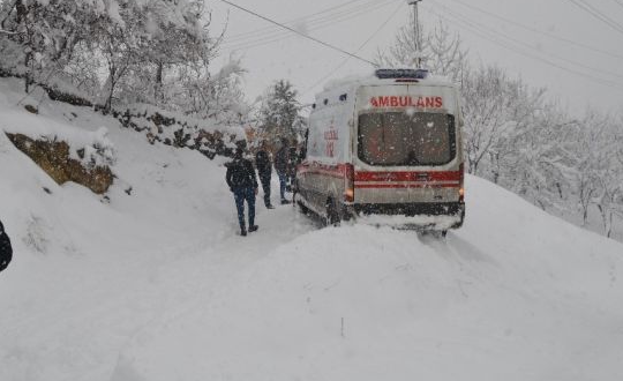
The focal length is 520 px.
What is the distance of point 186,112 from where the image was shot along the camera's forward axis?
59.7 feet

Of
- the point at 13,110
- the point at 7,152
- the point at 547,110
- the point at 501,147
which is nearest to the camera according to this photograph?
the point at 7,152

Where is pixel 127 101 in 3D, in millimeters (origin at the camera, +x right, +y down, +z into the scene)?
(-5467, -2662, 15070)

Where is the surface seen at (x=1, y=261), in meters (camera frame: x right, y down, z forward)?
(-1.95, 0.45, 3.17)

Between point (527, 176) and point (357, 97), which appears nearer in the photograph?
point (357, 97)

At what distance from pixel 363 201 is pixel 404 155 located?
1033mm

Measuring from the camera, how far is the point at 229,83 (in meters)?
17.4

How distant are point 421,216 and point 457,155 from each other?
1.20 metres

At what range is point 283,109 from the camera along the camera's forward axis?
137ft

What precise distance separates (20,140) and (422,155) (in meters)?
7.09

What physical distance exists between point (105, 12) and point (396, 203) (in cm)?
637

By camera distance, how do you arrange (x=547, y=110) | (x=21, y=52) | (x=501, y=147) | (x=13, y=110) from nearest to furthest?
1. (x=13, y=110)
2. (x=21, y=52)
3. (x=501, y=147)
4. (x=547, y=110)

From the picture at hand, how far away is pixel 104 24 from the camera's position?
10.8 meters

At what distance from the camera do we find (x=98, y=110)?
14.2 m

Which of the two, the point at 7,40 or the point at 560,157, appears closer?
the point at 7,40

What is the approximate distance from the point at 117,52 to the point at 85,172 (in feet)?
11.4

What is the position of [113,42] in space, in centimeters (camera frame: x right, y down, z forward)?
(-456, -342, 1163)

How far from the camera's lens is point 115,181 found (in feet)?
37.4

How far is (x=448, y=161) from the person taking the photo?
8.92 metres

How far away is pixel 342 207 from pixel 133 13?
6.71m

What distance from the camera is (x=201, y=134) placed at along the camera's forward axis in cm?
1656

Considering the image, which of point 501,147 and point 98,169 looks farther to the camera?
point 501,147

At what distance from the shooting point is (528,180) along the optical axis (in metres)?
36.9
